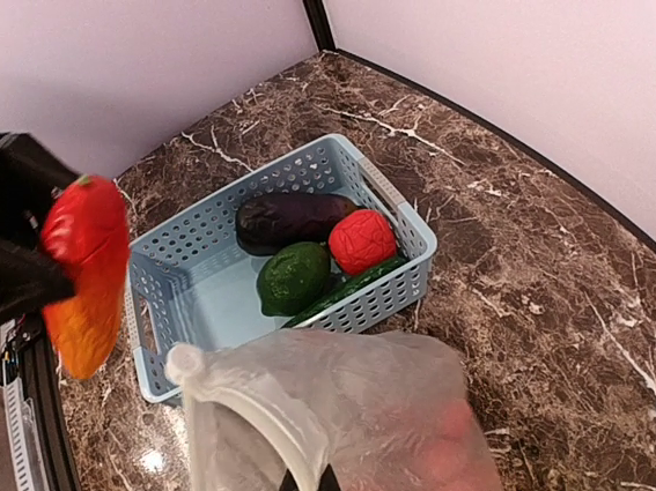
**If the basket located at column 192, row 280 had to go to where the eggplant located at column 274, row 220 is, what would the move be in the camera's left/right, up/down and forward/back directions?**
right: 110 mm, up: 63 mm, back: 72 mm

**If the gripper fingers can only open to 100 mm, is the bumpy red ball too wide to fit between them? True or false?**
false

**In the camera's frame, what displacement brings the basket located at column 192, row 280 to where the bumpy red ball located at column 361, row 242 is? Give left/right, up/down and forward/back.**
right: 197 mm, up: 37 mm, back: 106 mm

